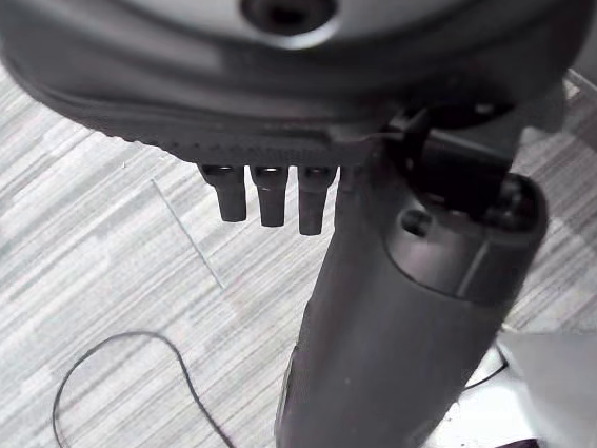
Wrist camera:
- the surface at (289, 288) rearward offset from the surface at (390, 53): 57.8 cm
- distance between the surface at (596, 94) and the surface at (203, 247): 68.4 cm
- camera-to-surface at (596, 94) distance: 36.6 cm
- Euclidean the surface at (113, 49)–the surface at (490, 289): 8.3 cm
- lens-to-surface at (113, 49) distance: 4.8 cm
